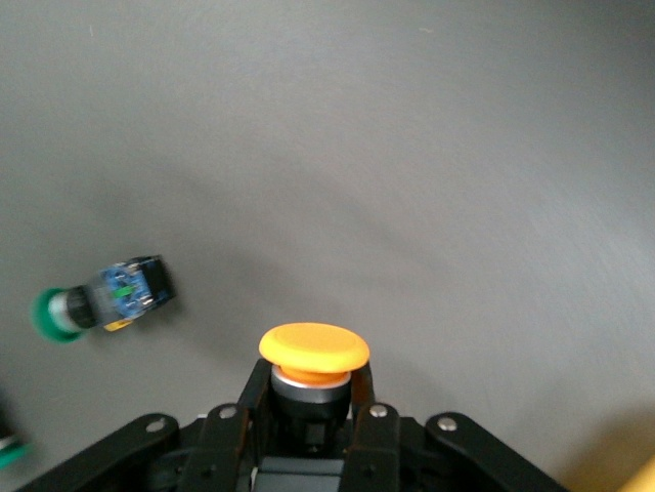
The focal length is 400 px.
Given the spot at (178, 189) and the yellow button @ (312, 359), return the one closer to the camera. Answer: the yellow button @ (312, 359)
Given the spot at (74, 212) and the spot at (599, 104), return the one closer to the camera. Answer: the spot at (599, 104)
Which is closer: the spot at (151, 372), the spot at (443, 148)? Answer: the spot at (443, 148)
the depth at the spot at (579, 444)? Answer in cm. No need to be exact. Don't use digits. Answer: twenty-six centimetres
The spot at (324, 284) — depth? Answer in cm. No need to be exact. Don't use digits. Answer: twenty-seven centimetres
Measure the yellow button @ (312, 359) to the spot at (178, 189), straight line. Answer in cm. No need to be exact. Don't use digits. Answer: nineteen centimetres
